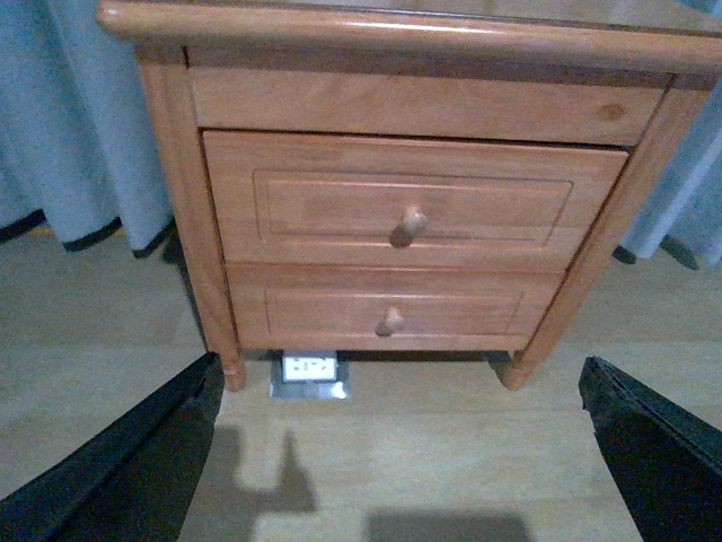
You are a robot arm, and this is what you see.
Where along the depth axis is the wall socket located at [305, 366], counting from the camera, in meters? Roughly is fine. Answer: Roughly 0.66 m
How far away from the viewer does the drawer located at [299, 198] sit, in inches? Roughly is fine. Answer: Roughly 16 in
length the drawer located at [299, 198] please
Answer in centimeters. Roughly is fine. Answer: Roughly 36 cm
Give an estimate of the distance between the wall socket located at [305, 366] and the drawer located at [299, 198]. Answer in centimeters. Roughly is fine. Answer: Roughly 33 cm
